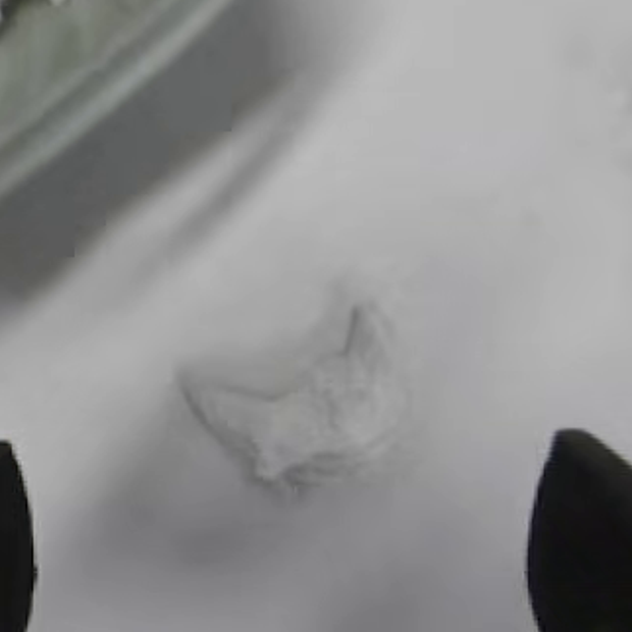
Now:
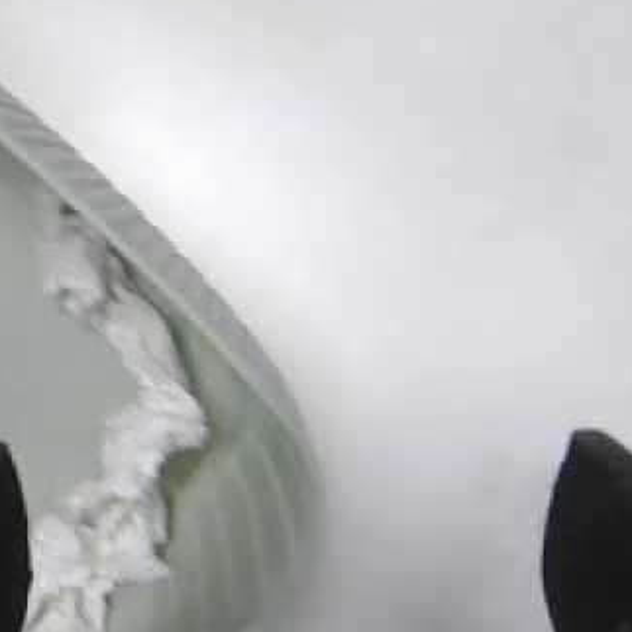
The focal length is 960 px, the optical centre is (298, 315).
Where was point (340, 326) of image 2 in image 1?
out of view
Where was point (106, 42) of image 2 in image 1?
out of view
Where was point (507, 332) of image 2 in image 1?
out of view
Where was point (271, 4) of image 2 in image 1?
out of view
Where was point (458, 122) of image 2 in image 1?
out of view
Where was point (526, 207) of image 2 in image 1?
out of view
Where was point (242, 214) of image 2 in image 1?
out of view
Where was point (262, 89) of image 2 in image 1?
out of view
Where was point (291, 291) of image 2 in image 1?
out of view
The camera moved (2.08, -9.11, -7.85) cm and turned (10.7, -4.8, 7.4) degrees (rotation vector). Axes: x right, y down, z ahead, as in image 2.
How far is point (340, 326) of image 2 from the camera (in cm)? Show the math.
Same point in image 1: out of view, so can't triangulate
Estimated depth ≈ 28.6 cm
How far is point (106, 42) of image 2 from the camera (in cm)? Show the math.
Same point in image 1: out of view, so can't triangulate
Estimated depth ≈ 28.7 cm
